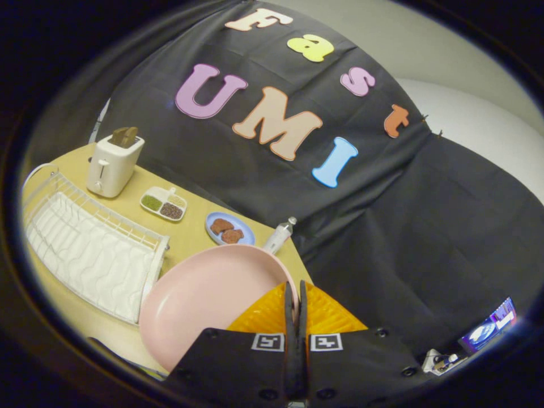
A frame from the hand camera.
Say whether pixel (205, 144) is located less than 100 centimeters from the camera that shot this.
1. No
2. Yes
2
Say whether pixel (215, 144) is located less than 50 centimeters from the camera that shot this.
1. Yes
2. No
2
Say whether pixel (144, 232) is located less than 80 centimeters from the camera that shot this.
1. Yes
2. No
1
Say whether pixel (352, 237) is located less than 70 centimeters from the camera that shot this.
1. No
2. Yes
1
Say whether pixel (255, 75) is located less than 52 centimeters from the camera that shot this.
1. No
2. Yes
1
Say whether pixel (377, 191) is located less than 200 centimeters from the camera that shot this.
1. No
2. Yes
2
